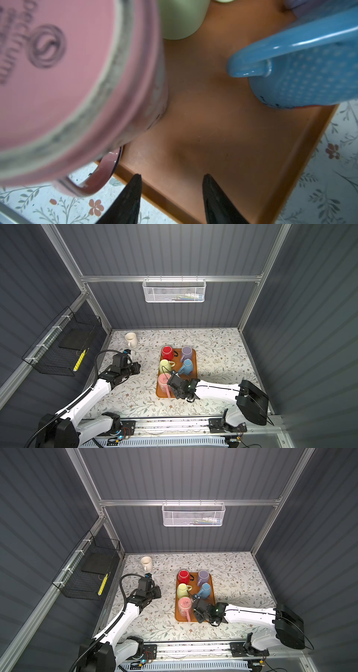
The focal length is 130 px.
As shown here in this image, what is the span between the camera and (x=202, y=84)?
150mm

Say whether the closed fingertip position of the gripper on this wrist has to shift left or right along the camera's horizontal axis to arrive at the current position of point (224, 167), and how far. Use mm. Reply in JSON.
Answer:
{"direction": "right", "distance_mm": 62}

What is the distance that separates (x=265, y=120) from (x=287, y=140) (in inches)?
1.30

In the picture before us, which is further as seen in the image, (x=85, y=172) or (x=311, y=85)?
(x=85, y=172)

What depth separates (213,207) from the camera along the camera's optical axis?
0.214 feet

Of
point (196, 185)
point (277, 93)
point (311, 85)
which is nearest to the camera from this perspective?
point (311, 85)

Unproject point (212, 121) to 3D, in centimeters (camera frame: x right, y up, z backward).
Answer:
(4.7, -1.4, -14.8)

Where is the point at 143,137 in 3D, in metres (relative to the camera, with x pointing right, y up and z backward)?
(-0.035, -0.031, -0.146)

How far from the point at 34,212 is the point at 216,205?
208 millimetres

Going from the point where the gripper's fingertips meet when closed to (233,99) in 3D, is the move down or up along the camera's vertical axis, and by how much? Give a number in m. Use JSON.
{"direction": "up", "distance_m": 0.061}

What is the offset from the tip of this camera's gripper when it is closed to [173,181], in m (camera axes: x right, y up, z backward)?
(0.002, -0.028, -0.050)

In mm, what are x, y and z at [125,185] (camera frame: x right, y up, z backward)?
(-56, -83, -147)

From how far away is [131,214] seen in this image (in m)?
0.082

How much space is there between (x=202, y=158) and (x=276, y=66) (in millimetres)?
112

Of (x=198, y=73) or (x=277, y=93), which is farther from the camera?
(x=198, y=73)

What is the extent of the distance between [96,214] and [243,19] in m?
0.280

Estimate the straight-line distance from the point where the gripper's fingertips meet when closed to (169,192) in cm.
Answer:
6.2

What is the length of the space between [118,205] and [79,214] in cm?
12.4

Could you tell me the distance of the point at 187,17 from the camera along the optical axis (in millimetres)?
123

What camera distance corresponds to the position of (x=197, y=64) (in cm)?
15.1

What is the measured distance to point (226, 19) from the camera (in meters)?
0.155

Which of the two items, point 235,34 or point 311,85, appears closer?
point 311,85

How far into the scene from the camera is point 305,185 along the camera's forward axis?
5.90 inches

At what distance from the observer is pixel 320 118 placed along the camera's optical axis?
0.146 metres

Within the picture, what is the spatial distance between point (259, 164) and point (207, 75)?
11.5 centimetres

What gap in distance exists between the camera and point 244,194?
14.5cm

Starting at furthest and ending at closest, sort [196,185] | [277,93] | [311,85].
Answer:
[196,185]
[277,93]
[311,85]
